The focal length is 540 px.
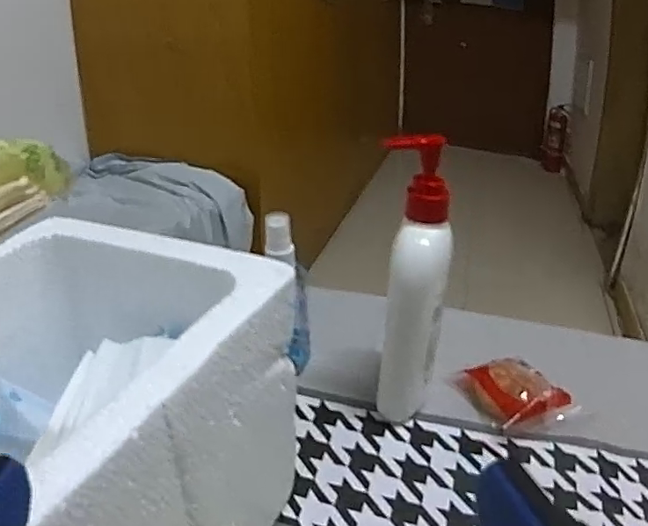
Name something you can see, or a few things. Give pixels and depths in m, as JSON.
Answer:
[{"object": "red snack packet", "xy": [515, 394], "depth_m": 0.378}]

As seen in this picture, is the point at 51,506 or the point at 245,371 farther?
the point at 245,371

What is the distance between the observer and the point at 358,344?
46.8 centimetres

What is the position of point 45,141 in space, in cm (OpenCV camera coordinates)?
(-80.6, -37.4, 140.8)

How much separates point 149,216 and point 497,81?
3.02 m

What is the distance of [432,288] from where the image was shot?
335 mm

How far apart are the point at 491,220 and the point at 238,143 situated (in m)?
1.63

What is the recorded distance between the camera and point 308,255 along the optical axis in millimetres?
2097

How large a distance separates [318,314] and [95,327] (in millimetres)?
247

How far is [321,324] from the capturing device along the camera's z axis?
0.49 m

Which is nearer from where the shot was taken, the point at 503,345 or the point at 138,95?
the point at 503,345

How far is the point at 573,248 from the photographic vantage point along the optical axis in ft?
7.97

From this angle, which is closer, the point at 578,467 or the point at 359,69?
the point at 578,467

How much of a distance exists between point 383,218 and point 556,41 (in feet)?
6.47

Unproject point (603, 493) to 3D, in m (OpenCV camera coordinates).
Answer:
(0.201, 0.153, 0.316)

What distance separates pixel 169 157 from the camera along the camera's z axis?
155.8 centimetres

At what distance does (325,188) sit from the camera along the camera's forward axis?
2198 millimetres

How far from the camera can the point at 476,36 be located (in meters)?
3.42
